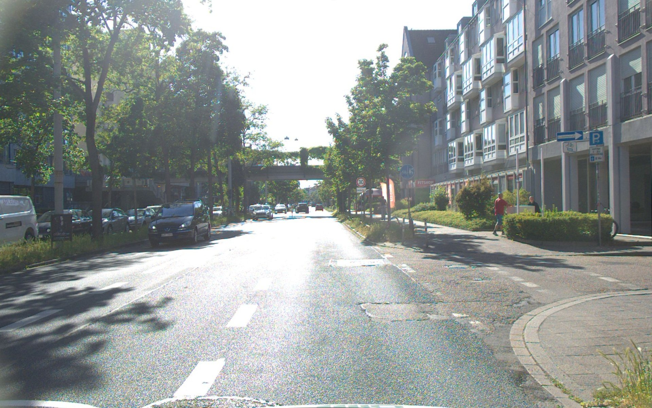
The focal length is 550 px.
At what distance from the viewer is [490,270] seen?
11.5m

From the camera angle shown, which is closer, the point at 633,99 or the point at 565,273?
the point at 565,273

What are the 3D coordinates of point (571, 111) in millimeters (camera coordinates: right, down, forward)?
(10886, -3850, 24855)

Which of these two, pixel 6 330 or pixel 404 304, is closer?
pixel 6 330

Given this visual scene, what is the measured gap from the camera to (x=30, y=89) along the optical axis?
16.7 meters

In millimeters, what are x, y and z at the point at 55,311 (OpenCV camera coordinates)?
(-4014, 1533, 7988)

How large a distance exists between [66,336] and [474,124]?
138ft

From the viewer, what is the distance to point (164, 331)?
21.4ft

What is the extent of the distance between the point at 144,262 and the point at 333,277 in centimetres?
641

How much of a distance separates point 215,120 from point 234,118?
1.37 meters

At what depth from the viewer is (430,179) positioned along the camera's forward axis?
5637 cm

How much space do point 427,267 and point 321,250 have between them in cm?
633

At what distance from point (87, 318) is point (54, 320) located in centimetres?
43

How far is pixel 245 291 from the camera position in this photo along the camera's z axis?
365 inches

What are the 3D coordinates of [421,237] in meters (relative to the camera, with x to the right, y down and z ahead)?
(3.64, 1.41, 22.15)

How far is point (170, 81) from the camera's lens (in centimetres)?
3239

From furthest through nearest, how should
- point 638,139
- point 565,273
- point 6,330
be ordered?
point 638,139
point 565,273
point 6,330

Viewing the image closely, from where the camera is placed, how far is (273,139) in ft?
223

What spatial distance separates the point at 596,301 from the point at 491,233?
1472cm

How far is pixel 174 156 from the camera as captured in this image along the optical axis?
124 ft

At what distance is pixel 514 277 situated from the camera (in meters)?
10.6

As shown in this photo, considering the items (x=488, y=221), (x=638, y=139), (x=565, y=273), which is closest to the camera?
(x=565, y=273)

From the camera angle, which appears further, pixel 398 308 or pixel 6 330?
pixel 398 308
